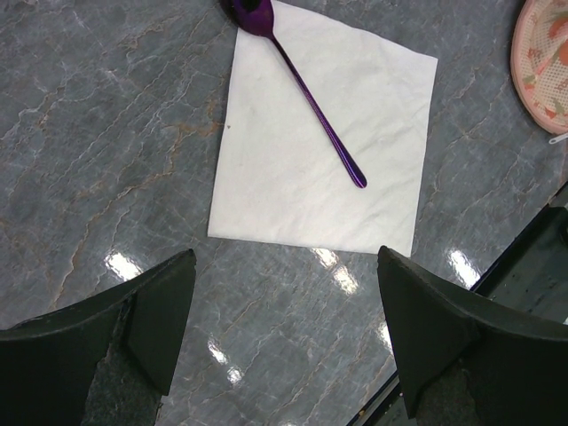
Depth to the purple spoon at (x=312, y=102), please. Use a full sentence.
The photo places the purple spoon at (x=312, y=102) at a depth of 30.6 cm.
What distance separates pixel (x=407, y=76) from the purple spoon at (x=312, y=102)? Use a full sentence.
Measured point to point, pixel (x=407, y=76) and the purple spoon at (x=312, y=102) are 10.8 cm apart.
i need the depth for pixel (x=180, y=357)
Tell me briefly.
The camera is separated from pixel (x=180, y=357) by 28.2 cm.
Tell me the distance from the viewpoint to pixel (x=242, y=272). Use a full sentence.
The estimated depth of pixel (x=242, y=272) from the camera is 29.6 cm.
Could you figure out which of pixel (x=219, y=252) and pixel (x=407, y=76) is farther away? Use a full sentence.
Seen from the camera, of pixel (x=219, y=252) and pixel (x=407, y=76) the further one is pixel (x=407, y=76).
